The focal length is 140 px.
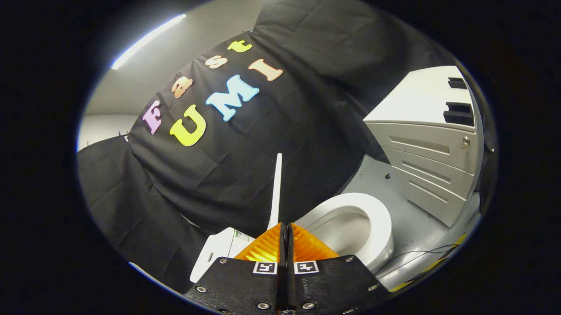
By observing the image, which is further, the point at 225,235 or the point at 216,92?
the point at 216,92

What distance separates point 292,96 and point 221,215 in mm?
1258

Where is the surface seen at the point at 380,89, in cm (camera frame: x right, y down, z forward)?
(60.1, -54.8, 65.7)

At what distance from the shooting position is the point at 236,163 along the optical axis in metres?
1.03

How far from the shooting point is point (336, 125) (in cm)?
116.2

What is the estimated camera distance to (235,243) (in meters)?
0.45

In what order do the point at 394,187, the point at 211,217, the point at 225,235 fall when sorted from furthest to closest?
the point at 211,217 → the point at 394,187 → the point at 225,235

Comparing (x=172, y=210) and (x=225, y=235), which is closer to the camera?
(x=225, y=235)

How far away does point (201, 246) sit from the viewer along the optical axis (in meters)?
0.82

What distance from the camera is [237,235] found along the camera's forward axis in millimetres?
507

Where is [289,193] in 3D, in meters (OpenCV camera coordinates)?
(0.019, 0.280, 1.131)

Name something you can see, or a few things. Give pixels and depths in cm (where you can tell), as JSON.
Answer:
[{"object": "white tank", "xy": [219, 251], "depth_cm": 37.3}, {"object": "white toilet lid", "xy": [276, 187]}, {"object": "grey floor", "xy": [407, 210]}]

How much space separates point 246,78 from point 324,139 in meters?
0.90

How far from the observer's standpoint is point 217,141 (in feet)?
3.25

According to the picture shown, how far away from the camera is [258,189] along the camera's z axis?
3.546 ft

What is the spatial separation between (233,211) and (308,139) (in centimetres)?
90.4

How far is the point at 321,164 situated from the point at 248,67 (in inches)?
46.31

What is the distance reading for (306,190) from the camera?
3.824 ft
